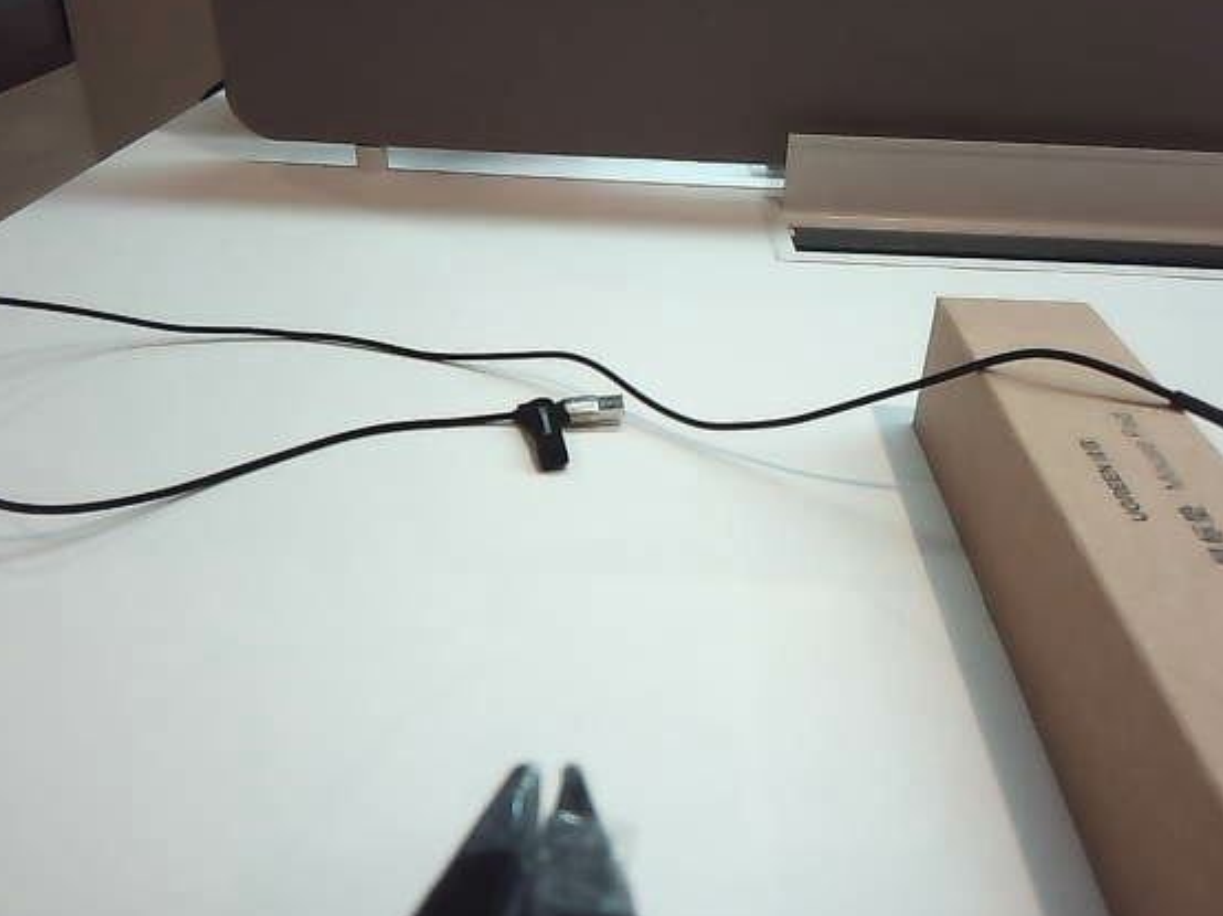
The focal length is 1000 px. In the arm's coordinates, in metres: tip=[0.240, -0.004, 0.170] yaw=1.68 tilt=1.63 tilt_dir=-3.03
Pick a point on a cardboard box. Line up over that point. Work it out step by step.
Cardboard box: at (1164, 616)
Where the gripper would land: below the picture
Offset right in the picture: about 0.143 m
Offset up in the picture: about 0.142 m
Picture right, in the arm's axes = (cos(yaw), sin(yaw)) = (cos(1.68), sin(1.68)) = (-0.109, 0.994)
Picture up, in the arm's axes = (-sin(yaw), cos(yaw)) = (-0.994, -0.109)
Move = offset right * picture right + offset up * picture up = 0.143 * (-0.109, 0.994) + 0.142 * (-0.994, -0.109) = (-0.157, 0.127) m
New position = tip + move = (0.240, -0.004) + (-0.157, 0.127) = (0.083, 0.123) m
Distance to move = sqrt((-0.157)^2 + 0.127^2) = 0.202 m
Lined up already (within 0.02 m)? 0.202 >= 0.02, so no
